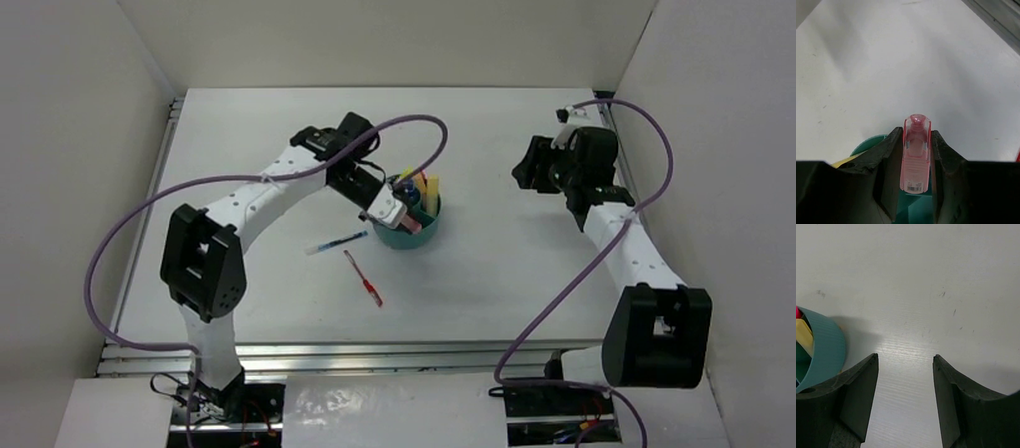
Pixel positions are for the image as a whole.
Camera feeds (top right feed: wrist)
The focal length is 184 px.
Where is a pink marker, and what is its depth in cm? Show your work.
Location: (915, 161)
Edges: (913, 194), (918, 114)
Span in the image = √((918 − 913)² + (194 − 114)²) = 80 px
Physical span ≈ 6.4 cm
Depth = focal length × physical span / span in the image = 184 × 6.4 / 80 = 14.7 cm
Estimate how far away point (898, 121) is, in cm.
34.9
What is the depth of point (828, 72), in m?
0.436
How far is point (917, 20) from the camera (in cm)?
36.7
